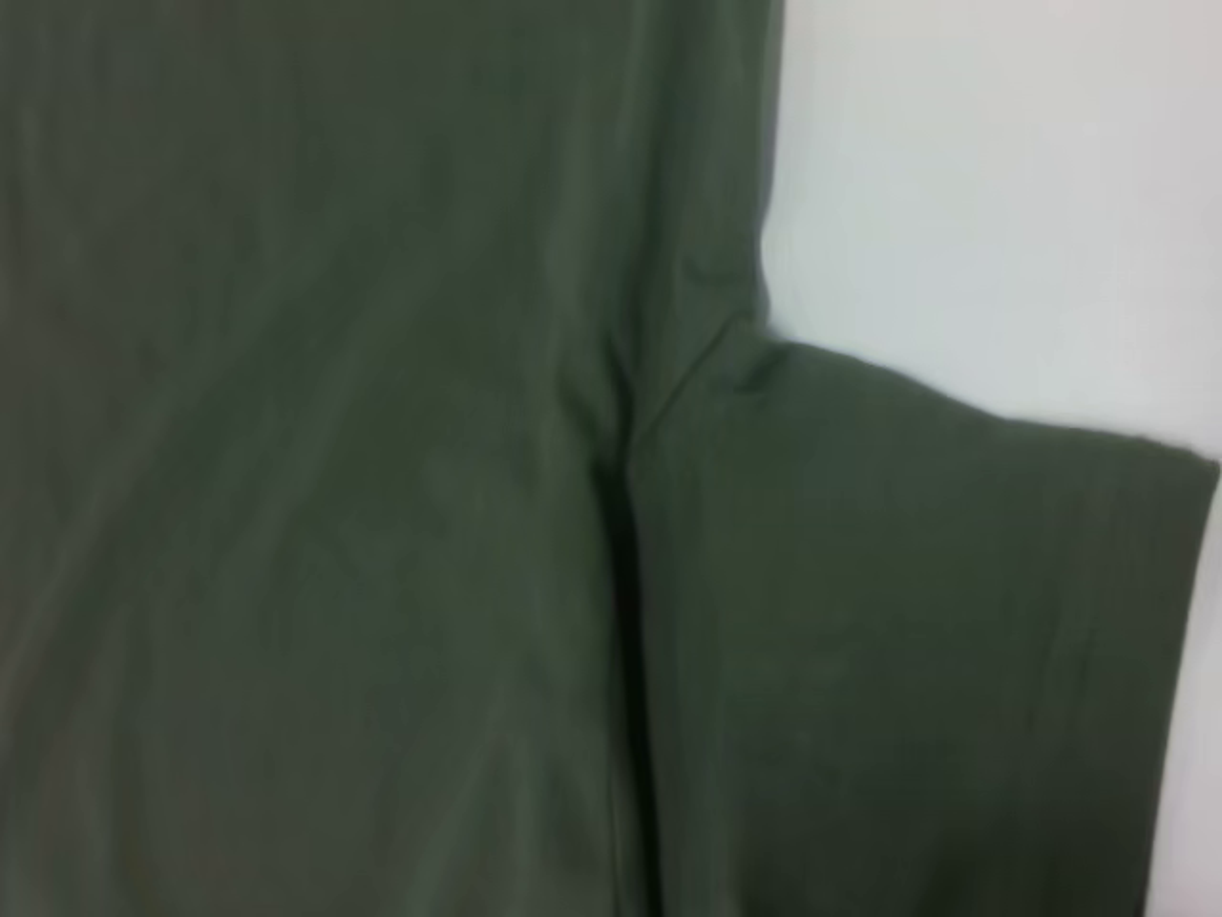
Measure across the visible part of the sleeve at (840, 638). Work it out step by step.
True span ≈ 9.6 cm
Edge pixels: (643, 604), (1171, 697)
Span in the image = √((1171 - 643)² + (697 - 604)²) = 536 px
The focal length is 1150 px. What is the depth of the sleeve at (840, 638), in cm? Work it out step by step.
Depth = focal length · true span / span in the image = 1150 · 9.6 / 536 = 20.6 cm
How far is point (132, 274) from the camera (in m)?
0.323
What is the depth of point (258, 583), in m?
0.275
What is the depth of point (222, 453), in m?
0.290
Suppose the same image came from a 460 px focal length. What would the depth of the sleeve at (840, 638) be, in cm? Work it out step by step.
Depth = focal length · true span / span in the image = 460 · 9.6 / 536 = 8.2 cm
